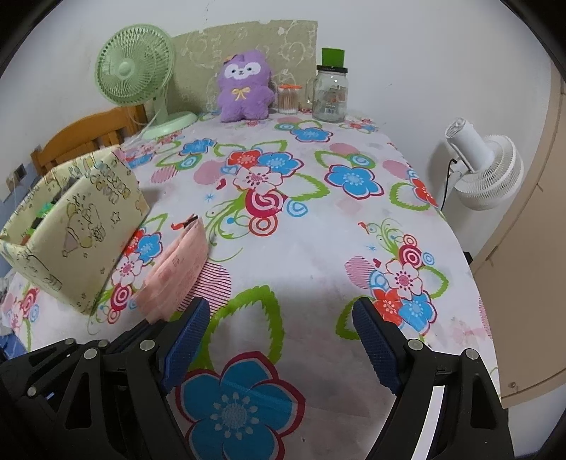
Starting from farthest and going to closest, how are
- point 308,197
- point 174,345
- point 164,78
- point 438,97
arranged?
point 438,97 > point 164,78 > point 308,197 > point 174,345

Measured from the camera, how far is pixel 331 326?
0.483 feet

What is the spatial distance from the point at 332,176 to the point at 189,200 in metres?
0.187

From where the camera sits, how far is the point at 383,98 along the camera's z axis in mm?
486

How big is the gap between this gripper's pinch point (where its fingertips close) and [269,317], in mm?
32

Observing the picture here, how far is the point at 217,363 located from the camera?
5.06 inches

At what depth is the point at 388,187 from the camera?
0.265m

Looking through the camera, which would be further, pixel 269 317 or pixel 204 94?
pixel 204 94

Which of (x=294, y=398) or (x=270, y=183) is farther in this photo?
(x=270, y=183)

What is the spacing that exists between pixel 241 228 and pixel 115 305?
5.87 inches

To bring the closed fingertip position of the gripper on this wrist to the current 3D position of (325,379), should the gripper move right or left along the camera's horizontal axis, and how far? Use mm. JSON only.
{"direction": "right", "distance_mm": 28}

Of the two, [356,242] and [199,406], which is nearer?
[199,406]

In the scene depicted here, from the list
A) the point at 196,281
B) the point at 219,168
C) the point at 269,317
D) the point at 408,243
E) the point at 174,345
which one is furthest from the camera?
the point at 219,168

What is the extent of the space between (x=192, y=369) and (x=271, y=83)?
0.646 meters

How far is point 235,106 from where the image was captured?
1.404 feet

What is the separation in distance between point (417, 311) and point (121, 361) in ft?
0.649

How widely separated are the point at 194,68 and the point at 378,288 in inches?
27.60

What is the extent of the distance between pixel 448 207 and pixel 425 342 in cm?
90.5

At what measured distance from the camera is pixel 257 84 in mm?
413

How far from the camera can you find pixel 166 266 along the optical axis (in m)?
0.129

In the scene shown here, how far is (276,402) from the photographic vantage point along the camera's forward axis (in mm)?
112

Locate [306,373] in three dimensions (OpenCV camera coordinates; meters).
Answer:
(0.017, 0.086, 0.125)

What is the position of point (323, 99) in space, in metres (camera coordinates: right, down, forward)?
(0.094, -0.320, 0.408)

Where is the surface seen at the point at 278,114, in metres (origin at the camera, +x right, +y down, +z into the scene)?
(-0.008, -0.329, 0.492)

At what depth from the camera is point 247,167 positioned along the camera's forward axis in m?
0.295

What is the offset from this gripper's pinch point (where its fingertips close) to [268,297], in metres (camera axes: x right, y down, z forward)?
(-0.011, 0.006, 0.035)

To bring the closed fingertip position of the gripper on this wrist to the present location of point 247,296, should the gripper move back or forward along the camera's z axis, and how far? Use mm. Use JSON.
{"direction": "forward", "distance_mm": 36}
